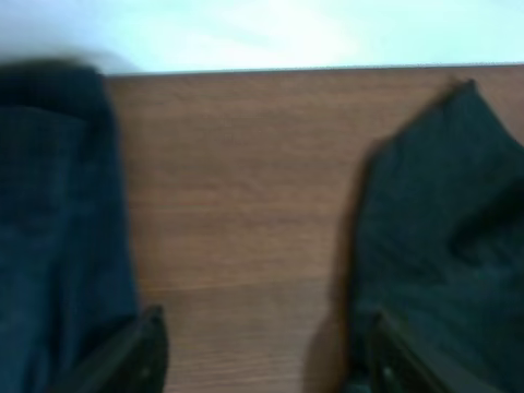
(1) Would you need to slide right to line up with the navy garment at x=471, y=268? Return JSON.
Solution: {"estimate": true}
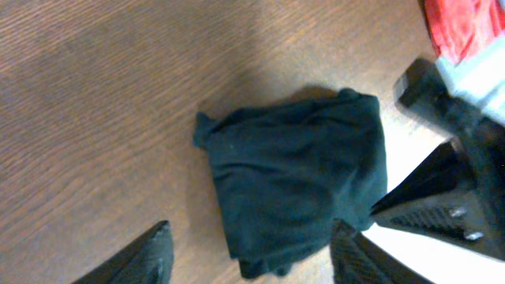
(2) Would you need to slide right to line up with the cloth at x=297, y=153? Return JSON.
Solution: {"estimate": true}
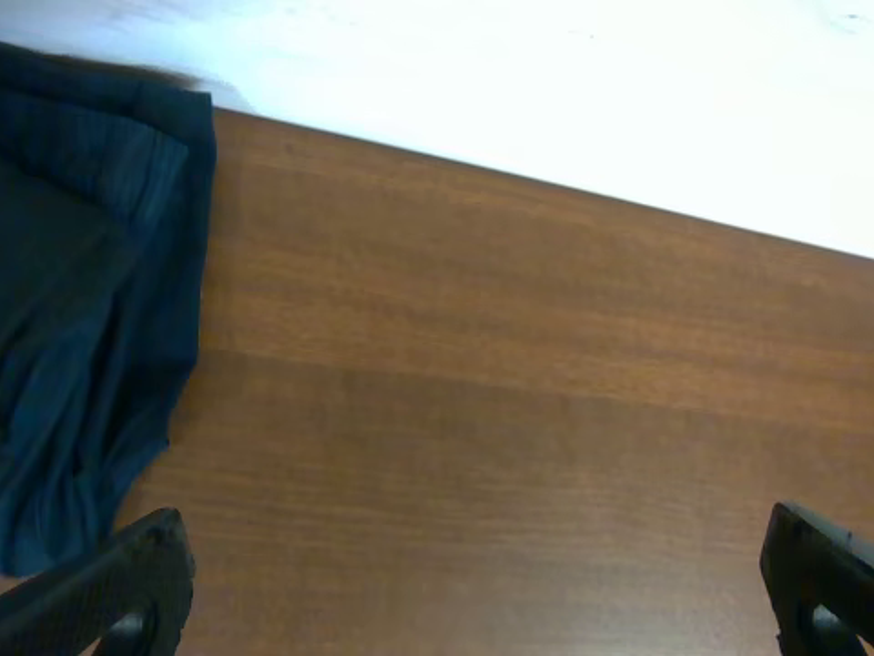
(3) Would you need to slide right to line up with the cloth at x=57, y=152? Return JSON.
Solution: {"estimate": false}
